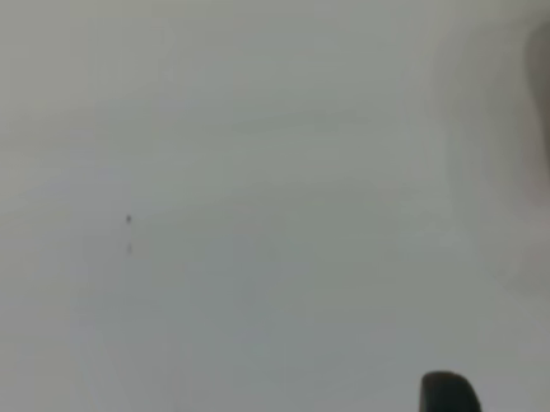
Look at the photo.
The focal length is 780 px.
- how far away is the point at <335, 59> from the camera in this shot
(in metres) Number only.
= 0.536
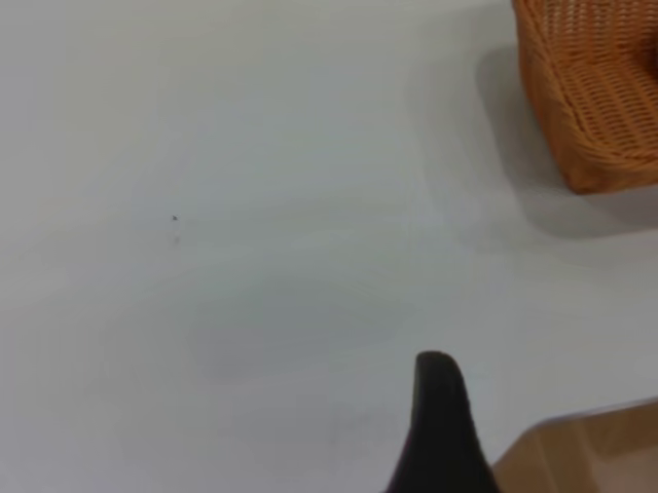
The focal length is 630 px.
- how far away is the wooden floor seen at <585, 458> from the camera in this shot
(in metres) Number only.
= 0.411
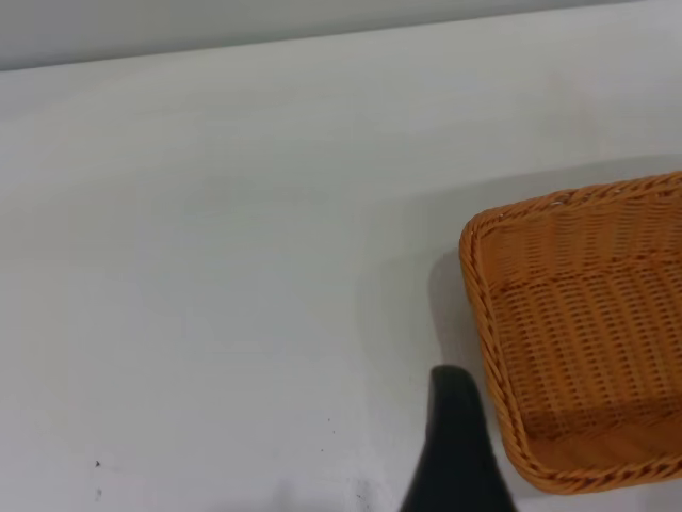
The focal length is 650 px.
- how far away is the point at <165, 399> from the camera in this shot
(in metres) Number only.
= 0.502
